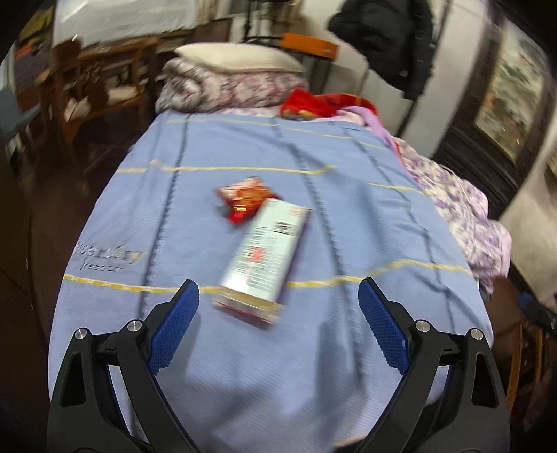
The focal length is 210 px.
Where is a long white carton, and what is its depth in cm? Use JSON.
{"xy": [264, 258], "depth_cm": 15.5}
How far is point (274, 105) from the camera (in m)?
1.018
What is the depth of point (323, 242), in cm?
20.3
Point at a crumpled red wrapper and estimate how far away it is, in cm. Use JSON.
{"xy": [243, 200], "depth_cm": 19.2}
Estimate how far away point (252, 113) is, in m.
0.835
